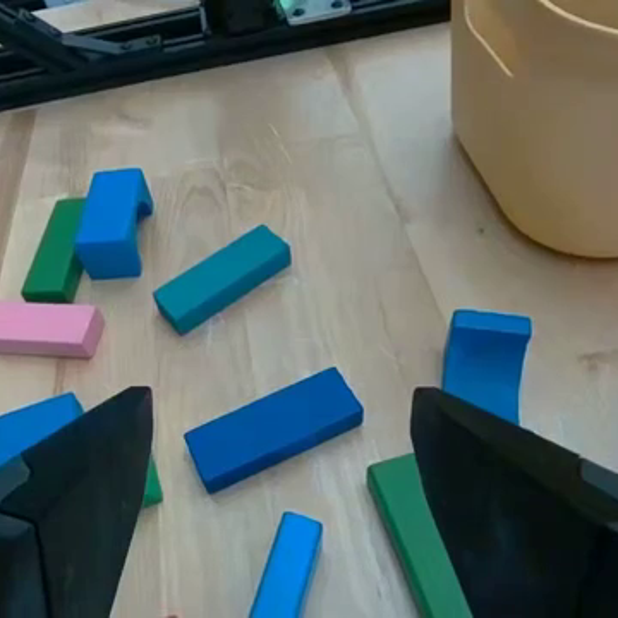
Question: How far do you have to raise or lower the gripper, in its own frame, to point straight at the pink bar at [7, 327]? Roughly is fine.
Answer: 5 centimeters down

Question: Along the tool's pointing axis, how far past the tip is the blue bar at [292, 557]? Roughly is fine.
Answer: 5 centimeters

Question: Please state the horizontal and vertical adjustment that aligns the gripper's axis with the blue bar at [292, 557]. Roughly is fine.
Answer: 1 centimeter to the right, then 9 centimeters down

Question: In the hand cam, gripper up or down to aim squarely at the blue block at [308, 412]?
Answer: Down

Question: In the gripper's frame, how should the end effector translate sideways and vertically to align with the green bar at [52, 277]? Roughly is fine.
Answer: 11 centimeters left, 3 centimeters down

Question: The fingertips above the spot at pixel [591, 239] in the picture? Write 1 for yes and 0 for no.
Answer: 0

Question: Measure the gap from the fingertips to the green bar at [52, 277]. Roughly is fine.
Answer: 22 centimeters

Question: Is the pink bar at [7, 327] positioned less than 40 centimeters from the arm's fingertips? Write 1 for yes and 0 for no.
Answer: 1

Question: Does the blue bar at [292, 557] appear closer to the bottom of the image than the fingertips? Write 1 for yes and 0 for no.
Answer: 1

